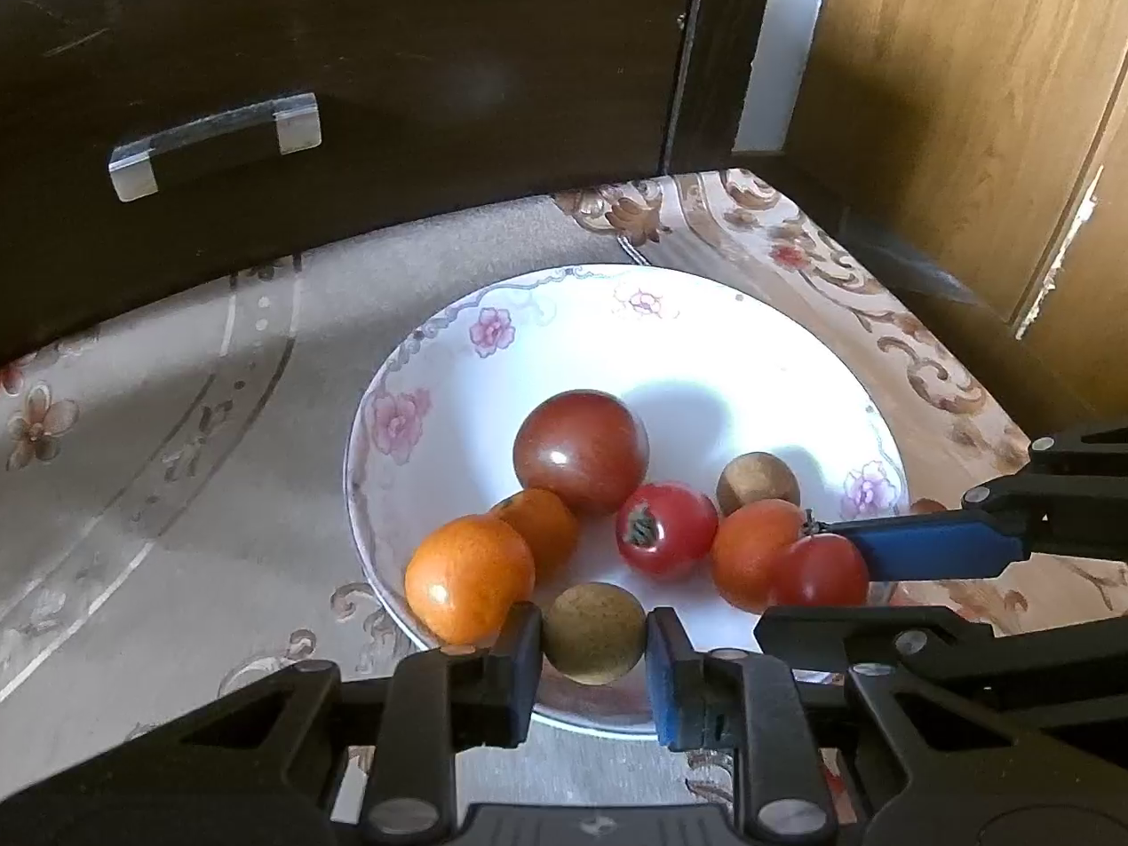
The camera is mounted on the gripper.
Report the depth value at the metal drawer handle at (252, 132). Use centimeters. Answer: 21.4 cm.
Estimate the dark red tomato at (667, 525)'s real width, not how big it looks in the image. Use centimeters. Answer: 2.9 cm.
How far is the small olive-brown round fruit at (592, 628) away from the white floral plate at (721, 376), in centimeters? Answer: 14.1 cm.
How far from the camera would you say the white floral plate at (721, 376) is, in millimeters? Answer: 258 mm.
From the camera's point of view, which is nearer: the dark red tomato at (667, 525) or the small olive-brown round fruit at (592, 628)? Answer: The small olive-brown round fruit.
